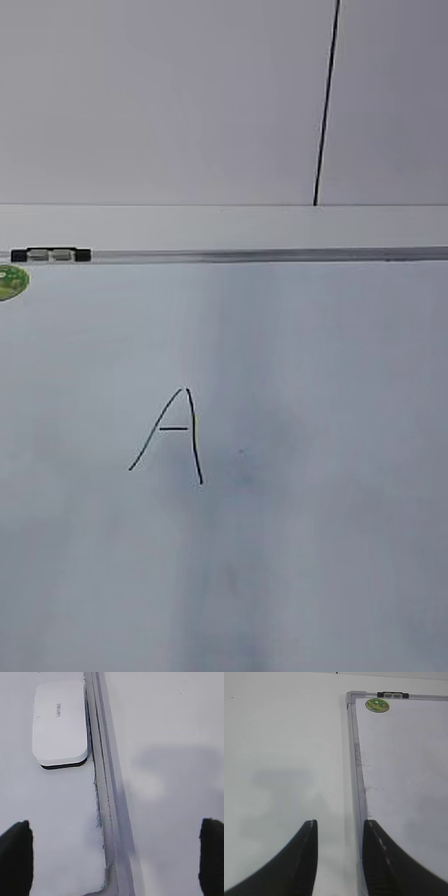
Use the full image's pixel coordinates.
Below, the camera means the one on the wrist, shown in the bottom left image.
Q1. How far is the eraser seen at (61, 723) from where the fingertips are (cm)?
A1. 27.4

